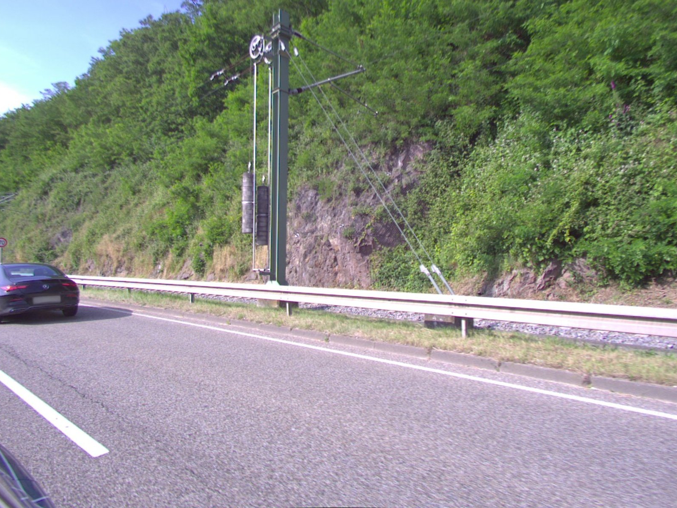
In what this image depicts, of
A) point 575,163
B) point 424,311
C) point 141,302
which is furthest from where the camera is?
point 575,163

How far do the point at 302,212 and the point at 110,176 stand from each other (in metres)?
34.2

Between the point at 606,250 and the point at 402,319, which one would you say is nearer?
the point at 402,319

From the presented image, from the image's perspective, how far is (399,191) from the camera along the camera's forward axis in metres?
18.6

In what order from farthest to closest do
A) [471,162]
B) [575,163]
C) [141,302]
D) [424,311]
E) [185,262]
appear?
[185,262] > [471,162] > [575,163] > [141,302] > [424,311]

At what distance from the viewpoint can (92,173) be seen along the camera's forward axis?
45.7 meters

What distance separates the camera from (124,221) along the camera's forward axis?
36965 millimetres

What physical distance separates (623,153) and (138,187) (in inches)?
1551

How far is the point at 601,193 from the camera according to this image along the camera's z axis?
12.3 meters

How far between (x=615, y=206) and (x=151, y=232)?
28556 mm

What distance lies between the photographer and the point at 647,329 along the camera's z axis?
4.73 meters

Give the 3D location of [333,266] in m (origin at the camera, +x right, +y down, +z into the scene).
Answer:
(-0.22, 0.57, 19.43)

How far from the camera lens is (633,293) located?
1148 centimetres

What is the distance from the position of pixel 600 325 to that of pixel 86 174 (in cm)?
5582

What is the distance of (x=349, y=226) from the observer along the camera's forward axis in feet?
62.2

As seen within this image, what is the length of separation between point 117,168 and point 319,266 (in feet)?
118

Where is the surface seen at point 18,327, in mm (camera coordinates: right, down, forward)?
(-7240, 1607, 9587)

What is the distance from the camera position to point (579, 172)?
12.7 meters

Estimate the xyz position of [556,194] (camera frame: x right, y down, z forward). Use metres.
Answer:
(6.76, -1.80, 13.05)

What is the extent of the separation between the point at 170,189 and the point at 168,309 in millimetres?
25259

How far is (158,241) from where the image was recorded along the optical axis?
2902 cm

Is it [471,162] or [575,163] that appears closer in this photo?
[575,163]
